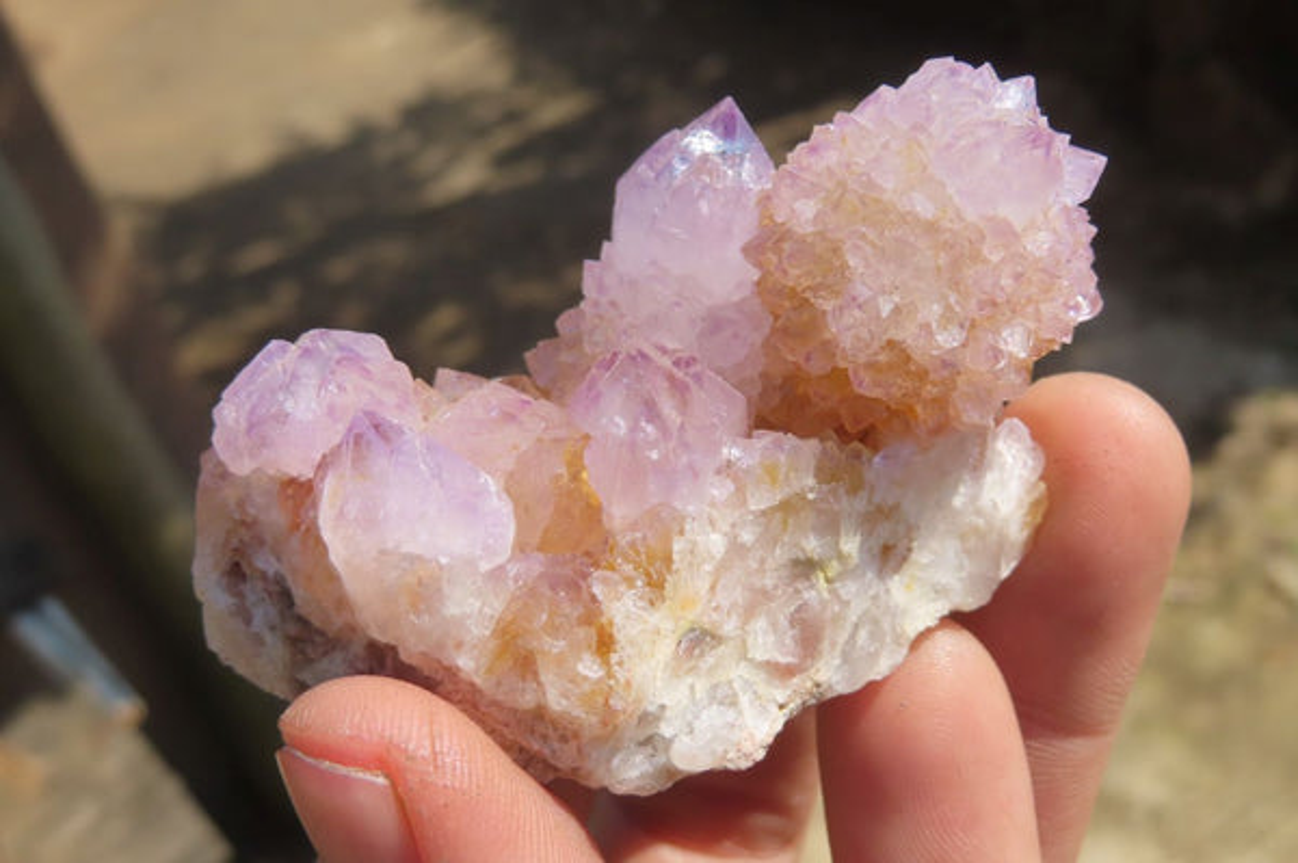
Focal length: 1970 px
Operator: How long is the amethyst cluster rosette at its longest point (centimeters)? Just the number.
Robot: 7.6
